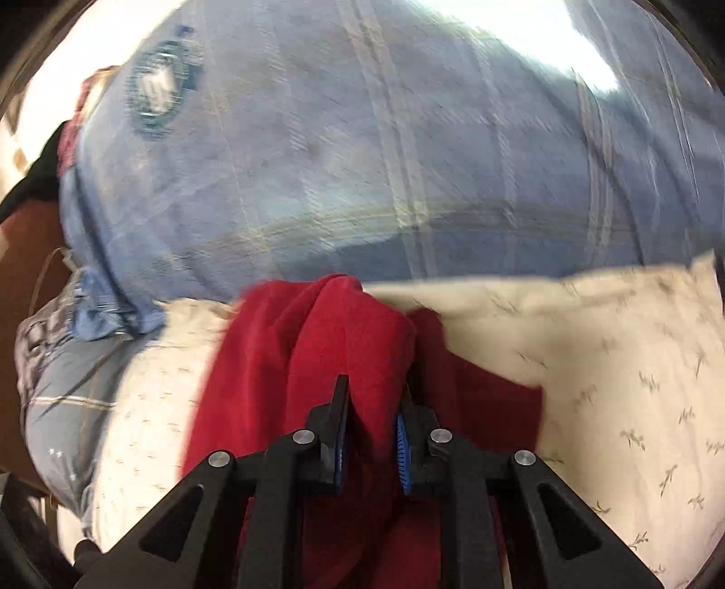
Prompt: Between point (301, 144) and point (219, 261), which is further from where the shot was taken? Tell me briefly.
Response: Point (219, 261) is further.

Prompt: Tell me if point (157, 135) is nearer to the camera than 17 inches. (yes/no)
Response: yes

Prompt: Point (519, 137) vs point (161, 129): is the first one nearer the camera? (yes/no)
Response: yes

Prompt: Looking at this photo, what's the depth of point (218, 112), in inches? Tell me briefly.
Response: 7.1 inches or so.

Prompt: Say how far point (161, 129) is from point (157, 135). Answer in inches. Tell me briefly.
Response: About 0.5 inches.

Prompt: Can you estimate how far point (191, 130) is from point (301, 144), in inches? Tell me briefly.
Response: Close to 5.4 inches.

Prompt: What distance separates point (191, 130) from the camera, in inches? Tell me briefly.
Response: It's roughly 7.7 inches from the lens.

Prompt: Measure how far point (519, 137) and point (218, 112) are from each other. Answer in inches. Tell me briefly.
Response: Best guess: 9.8 inches.

